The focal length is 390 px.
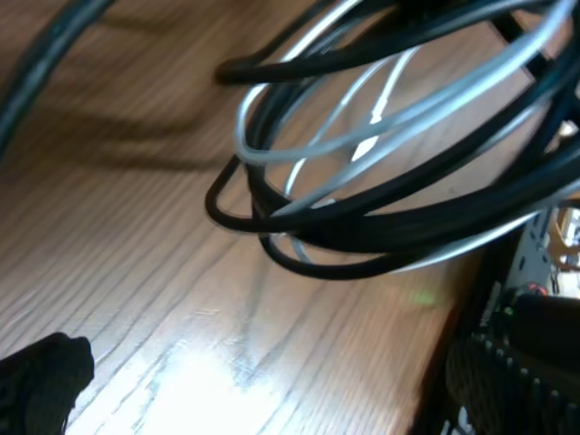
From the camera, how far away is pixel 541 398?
0.233 feet

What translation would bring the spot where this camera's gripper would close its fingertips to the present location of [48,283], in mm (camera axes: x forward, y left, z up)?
(58, 92, 7)

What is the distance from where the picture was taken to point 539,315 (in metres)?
0.30

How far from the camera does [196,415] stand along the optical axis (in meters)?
0.19

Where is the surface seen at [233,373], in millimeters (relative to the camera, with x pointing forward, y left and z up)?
(205, 30, -83)

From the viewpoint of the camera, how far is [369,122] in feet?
0.93

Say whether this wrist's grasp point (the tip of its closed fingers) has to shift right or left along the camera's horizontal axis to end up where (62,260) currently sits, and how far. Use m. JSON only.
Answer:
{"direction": "left", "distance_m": 0.089}

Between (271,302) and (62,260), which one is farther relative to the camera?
(271,302)

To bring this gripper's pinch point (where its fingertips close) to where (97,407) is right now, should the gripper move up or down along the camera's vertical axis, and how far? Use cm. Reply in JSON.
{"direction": "down", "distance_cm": 4.8}

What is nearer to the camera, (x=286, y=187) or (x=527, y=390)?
(x=527, y=390)

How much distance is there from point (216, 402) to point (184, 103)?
0.15 m

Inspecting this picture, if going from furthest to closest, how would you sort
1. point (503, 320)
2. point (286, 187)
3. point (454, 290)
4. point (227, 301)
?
point (454, 290) > point (503, 320) > point (286, 187) > point (227, 301)

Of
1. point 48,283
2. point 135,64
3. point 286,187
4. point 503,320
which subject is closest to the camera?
point 48,283

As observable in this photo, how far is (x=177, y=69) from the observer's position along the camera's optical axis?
0.631 feet

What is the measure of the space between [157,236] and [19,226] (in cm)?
5.6

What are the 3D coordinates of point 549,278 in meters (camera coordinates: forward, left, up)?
(0.394, -0.254, -0.060)

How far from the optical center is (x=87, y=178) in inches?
6.46

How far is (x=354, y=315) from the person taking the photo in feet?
0.87

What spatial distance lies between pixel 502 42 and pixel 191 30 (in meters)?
0.37

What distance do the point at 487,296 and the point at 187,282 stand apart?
26.4 centimetres

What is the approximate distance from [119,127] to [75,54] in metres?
0.03

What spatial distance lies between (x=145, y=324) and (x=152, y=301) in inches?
0.42

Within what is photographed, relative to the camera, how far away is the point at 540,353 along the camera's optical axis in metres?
0.29

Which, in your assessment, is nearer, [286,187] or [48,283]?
[48,283]

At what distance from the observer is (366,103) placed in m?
0.28

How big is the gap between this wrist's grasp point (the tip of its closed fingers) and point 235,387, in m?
0.13

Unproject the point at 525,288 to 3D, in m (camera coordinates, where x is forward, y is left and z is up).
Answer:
(0.359, -0.210, -0.063)
